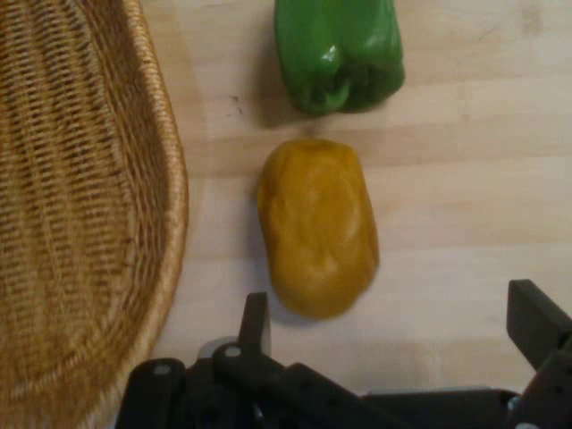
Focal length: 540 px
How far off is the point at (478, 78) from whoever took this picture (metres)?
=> 0.318 metres
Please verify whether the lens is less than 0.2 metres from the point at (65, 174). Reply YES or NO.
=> NO
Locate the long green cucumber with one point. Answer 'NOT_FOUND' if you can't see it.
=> NOT_FOUND
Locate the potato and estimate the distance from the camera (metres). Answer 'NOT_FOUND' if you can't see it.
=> (317, 224), 0.263 metres
